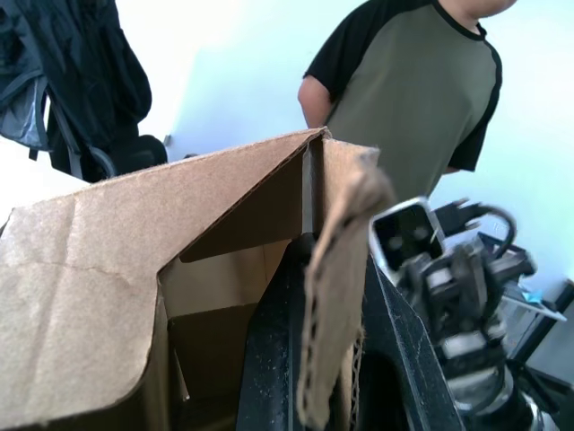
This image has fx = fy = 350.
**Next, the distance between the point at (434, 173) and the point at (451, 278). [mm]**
823mm

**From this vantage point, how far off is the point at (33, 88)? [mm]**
839mm

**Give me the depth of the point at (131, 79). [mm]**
1141mm

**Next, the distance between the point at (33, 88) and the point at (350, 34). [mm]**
780mm

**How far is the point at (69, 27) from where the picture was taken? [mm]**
867mm

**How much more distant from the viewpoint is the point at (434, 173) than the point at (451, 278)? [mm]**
750mm

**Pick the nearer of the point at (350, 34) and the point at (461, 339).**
The point at (461, 339)

